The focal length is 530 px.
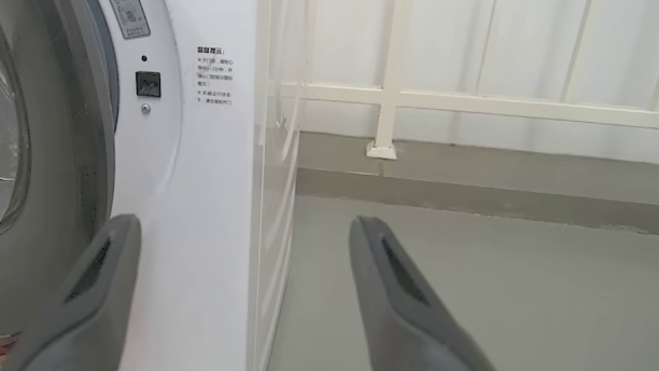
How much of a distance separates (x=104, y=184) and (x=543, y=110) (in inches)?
48.55

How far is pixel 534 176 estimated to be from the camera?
1.401 meters

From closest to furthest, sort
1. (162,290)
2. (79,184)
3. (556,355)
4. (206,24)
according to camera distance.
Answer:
1. (79,184)
2. (206,24)
3. (162,290)
4. (556,355)

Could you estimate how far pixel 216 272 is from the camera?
0.503 m

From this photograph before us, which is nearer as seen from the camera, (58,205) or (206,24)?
(58,205)

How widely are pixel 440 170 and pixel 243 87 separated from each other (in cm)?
100.9

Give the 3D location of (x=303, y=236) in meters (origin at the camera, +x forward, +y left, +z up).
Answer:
(1.152, 0.061, -0.111)

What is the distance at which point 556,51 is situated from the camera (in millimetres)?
1415

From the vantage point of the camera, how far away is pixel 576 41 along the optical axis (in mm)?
1318

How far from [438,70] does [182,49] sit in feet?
3.689

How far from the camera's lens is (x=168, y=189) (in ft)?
1.542

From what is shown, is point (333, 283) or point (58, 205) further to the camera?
point (333, 283)

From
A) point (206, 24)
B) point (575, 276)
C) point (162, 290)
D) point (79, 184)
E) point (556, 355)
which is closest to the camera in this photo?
point (79, 184)

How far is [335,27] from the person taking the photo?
1382 millimetres

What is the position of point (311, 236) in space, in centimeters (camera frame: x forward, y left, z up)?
(116.5, 4.3, -11.1)

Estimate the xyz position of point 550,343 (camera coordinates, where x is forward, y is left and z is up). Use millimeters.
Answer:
(940, -353, -258)

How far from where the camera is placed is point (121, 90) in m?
0.451

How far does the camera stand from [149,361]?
1.828 ft

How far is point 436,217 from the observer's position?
1304mm

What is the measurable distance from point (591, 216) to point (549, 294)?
0.344 m

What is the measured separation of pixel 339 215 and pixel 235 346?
28.95 inches

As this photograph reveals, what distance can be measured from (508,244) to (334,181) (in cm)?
40.9

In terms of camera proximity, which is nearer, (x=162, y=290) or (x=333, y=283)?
(x=162, y=290)
